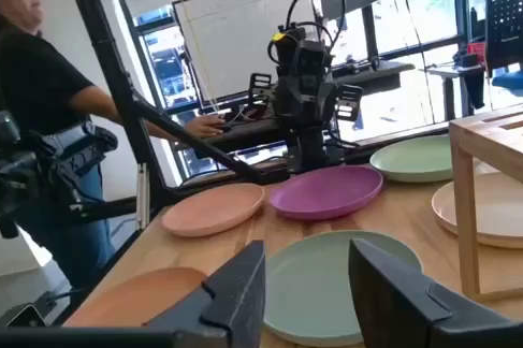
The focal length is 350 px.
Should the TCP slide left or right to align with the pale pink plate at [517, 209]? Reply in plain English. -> Right, no doubt.
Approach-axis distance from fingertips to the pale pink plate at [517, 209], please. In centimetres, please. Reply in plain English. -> Something like 31.0 cm.
